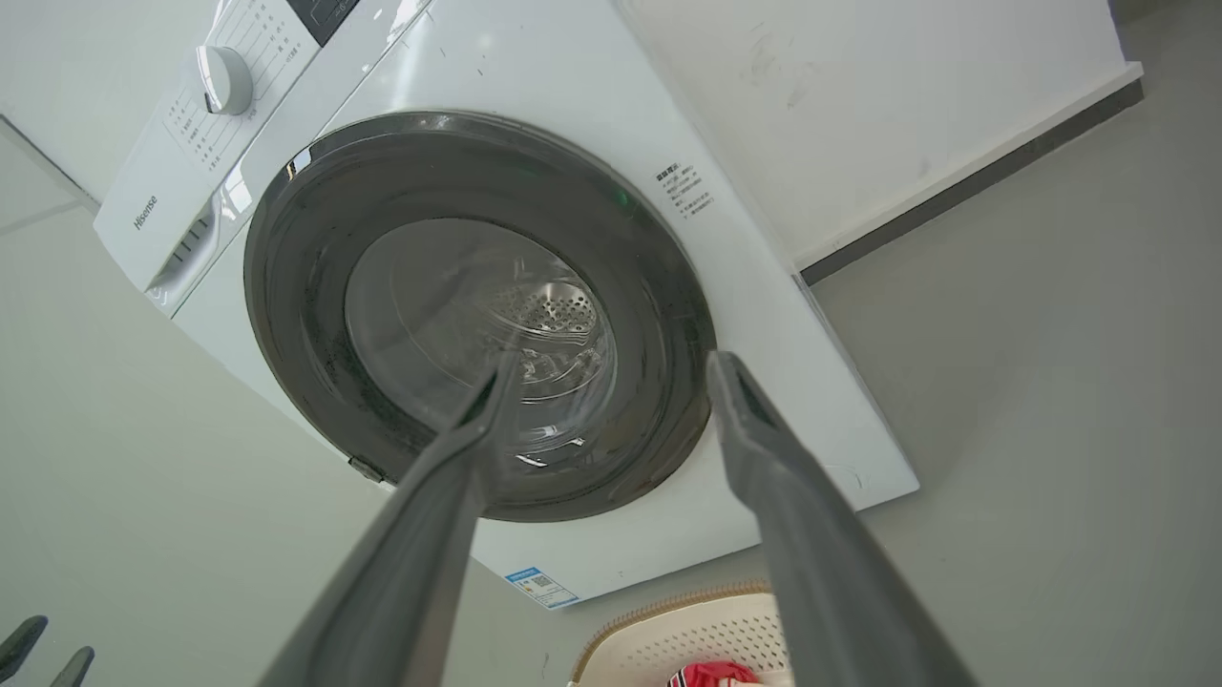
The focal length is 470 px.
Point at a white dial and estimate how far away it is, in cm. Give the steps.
Position in the image: (218, 74)
Opposite edges: (220, 47), (220, 114)
Span in pixels = 114 - 47 = 67 px
True span ≈ 5.4 cm
Distance from the camera = focal length × true span / span in pixels = 470 × 5.4 / 67 = 37.9 cm
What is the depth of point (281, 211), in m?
0.422
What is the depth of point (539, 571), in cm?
74.1
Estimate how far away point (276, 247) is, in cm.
44.6
